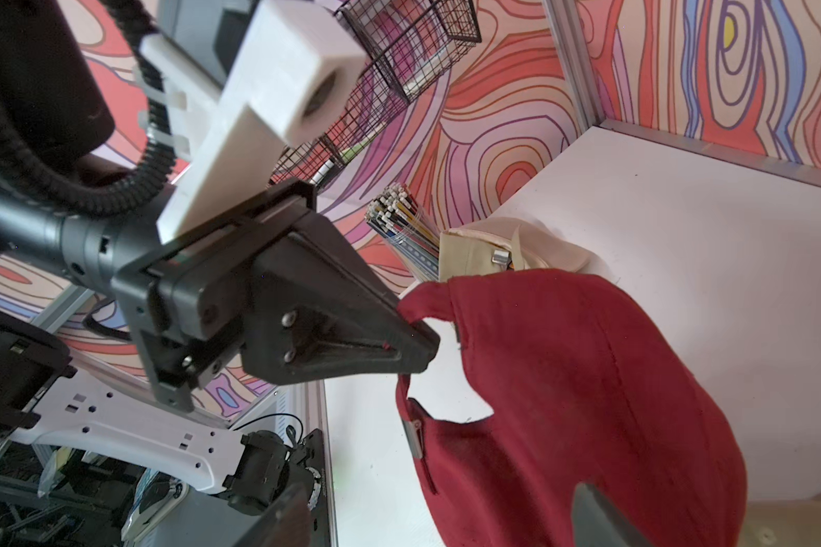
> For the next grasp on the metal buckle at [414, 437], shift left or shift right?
To reach the metal buckle at [414, 437], the hand has to go left.
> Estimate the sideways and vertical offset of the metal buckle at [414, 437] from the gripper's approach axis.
The in-plane displacement from the gripper axis to the metal buckle at [414, 437] amounts to 0.6 inches to the left and 1.3 inches down.
